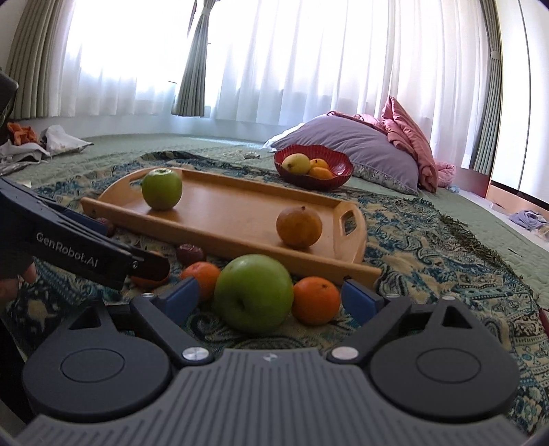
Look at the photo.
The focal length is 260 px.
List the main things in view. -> Gripper, fruits, wooden tray, red bowl, patterned bedspread, pillow, pink cloth, curtains
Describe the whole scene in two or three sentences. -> A black gripper is positioned around a group of round green and orange fruits on a dark patterned bedspread. Behind them is a wooden tray with a green fruit and a brownish orange fruit on it, and farther back is a red bowl holding more fruit. Pillows, a pink cloth and tall windows with sheer white curtains are in the background.
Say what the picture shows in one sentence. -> The picture shows a black gripper around several round fruits on a patterned bedspread, with a wooden tray and a red bowl of fruit behind them.
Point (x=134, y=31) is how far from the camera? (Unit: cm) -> 109.8
